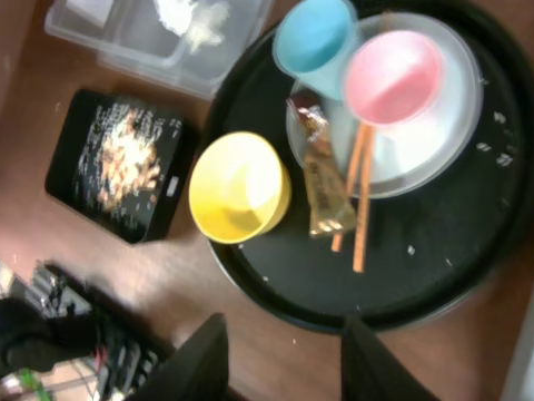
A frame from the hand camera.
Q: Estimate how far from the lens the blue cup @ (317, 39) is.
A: 350 millimeters.
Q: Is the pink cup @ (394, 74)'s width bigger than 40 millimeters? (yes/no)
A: Yes.
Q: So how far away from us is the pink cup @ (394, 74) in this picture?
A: 284 millimeters.
